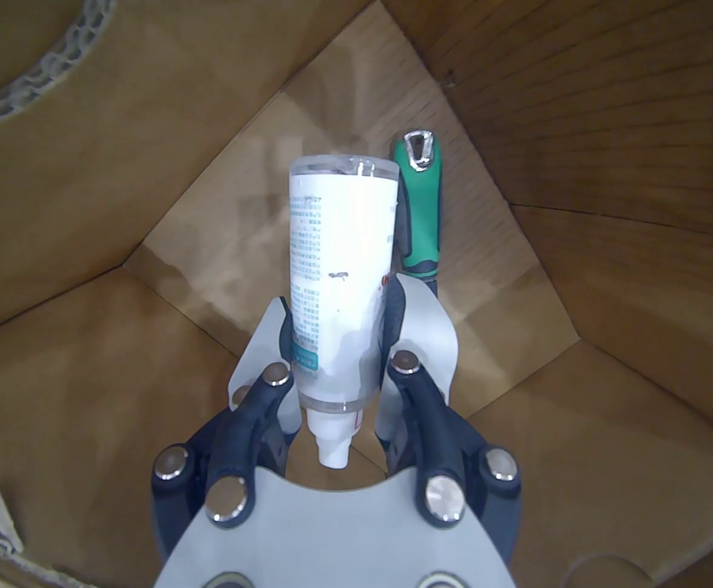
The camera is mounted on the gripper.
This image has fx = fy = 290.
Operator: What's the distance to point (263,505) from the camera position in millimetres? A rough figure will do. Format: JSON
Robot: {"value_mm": 61}
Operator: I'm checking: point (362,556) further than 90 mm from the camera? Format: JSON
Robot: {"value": false}
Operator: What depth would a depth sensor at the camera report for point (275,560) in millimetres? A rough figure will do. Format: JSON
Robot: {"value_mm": 56}
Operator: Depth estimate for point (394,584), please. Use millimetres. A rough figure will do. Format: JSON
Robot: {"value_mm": 55}
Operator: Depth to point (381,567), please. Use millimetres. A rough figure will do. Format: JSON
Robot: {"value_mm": 56}
